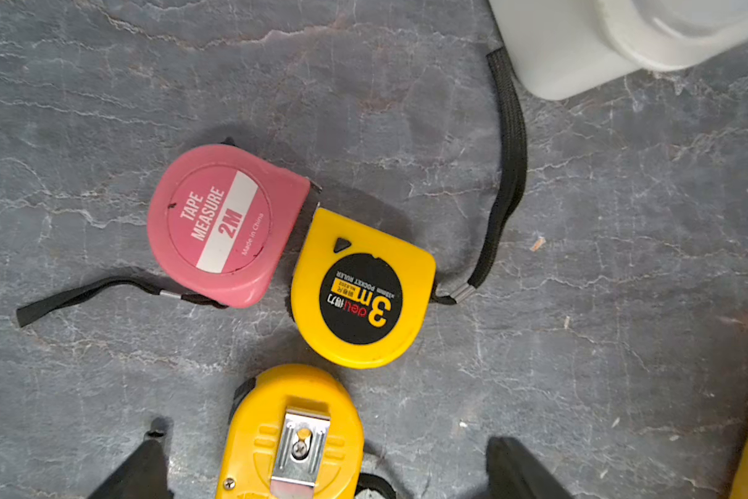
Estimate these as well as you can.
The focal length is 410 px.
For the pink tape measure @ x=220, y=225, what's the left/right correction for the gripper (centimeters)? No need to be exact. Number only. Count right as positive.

-4

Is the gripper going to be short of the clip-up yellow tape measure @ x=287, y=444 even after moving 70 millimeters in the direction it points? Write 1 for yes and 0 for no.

0

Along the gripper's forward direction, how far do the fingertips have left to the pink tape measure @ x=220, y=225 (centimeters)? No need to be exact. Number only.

9

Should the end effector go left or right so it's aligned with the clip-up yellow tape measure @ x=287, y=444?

left

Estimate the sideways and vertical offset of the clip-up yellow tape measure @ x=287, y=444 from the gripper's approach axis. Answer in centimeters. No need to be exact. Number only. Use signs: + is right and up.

[-1, -6]

